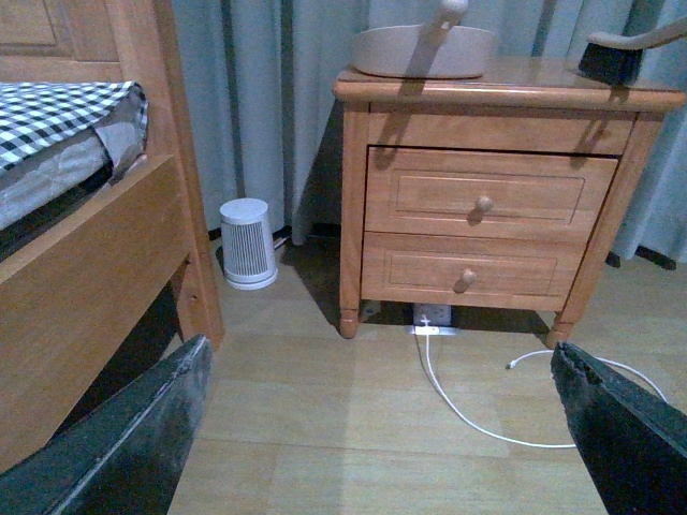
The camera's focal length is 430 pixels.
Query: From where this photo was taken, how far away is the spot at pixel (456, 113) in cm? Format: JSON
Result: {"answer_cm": 63.2}
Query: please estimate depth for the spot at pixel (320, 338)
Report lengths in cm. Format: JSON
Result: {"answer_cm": 90.7}
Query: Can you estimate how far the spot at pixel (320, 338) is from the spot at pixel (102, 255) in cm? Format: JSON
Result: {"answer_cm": 52.9}
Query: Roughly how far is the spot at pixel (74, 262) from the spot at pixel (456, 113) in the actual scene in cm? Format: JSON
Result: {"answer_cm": 53.0}
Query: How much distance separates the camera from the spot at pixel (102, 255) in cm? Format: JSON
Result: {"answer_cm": 45.0}
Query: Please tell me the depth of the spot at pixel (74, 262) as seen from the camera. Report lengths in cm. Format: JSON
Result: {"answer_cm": 40.9}
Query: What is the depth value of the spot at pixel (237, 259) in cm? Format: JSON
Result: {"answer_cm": 98.2}
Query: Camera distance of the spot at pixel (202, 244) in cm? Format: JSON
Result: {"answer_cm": 72.3}
